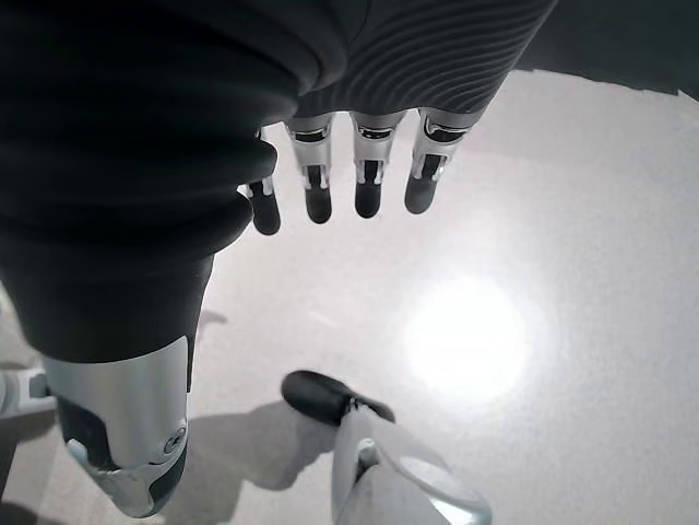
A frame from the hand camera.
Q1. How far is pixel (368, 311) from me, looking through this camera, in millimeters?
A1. roughly 558mm

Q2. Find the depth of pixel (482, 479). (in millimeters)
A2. roughly 510mm

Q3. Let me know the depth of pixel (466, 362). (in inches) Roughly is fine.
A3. roughly 21in

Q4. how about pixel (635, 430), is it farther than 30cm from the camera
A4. yes

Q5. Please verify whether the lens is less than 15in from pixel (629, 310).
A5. no

